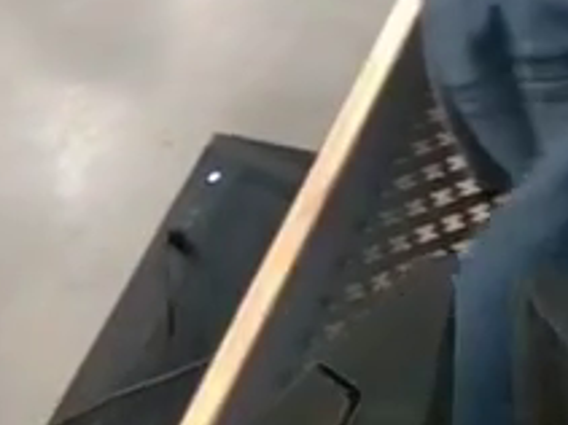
Prompt: Give me the range from the camera to the point at (356, 14). Measure in m.
Response: 1.49 m

Prompt: Which is closer to where the photo was taken from, the point at (22, 248) or the point at (423, 100)?
Response: the point at (423, 100)

Prompt: Estimate the real-world distance between the point at (1, 157) and the point at (22, 248). Measure in m.
Response: 0.17 m

Prompt: Say the depth of the point at (133, 157). Measure in m.
Response: 1.48 m

Prompt: Find the distance between the point at (423, 100) and the point at (356, 14). Measure in m.
Response: 1.18 m

